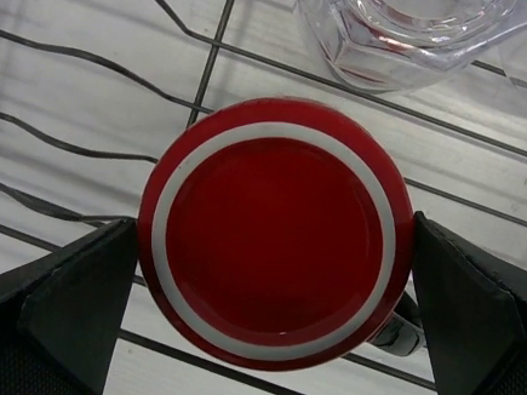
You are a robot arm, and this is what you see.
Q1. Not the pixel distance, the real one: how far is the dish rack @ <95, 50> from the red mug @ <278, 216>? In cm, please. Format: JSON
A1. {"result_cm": 15.9}

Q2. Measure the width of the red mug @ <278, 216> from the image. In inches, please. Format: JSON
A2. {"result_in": 3.2}

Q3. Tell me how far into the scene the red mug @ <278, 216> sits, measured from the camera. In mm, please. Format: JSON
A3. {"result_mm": 138}

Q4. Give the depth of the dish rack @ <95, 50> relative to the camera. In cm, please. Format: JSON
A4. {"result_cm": 23.9}

